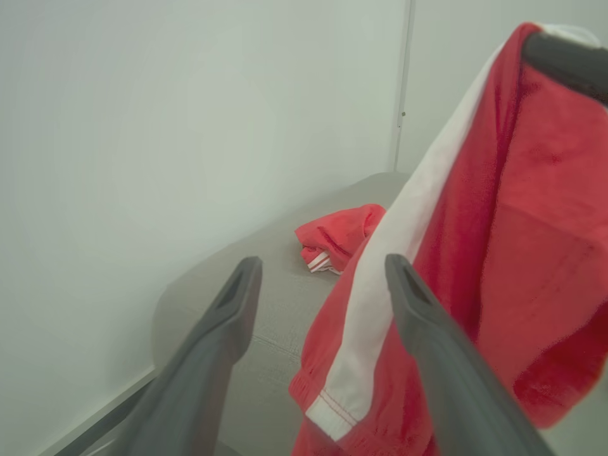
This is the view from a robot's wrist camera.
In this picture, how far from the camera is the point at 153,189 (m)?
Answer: Looks like 0.638 metres.
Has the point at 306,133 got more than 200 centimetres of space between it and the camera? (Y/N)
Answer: N
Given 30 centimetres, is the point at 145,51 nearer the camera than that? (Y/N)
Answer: N
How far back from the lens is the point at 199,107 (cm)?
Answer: Roughly 67.6 centimetres from the viewpoint.
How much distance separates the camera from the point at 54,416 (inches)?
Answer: Roughly 22.1 inches from the viewpoint.
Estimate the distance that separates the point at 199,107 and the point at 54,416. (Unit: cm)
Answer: Just about 65.7 centimetres.
